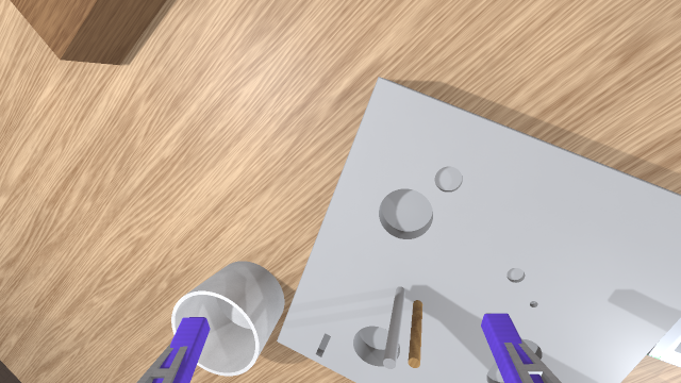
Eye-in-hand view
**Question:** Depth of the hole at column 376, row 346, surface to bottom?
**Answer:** approx. 1.7 centimeters

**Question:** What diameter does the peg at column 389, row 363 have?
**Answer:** approx. 0.6 centimeters

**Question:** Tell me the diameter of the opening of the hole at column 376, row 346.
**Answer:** approx. 3.4 centimeters

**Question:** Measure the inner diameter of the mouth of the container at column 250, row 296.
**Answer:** approx. 7.2 centimeters

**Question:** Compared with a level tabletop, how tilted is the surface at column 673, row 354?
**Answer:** approx. 0°

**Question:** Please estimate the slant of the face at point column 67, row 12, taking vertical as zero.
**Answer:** approx. 90°

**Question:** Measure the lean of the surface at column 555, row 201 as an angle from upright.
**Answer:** approx. 90°

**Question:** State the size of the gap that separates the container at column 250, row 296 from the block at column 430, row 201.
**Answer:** approx. 1.1 centimeters

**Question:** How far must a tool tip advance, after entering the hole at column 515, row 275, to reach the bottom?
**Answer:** approx. 0.3 centimeters

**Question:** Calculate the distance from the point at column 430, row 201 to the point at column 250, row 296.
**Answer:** approx. 16.0 centimeters

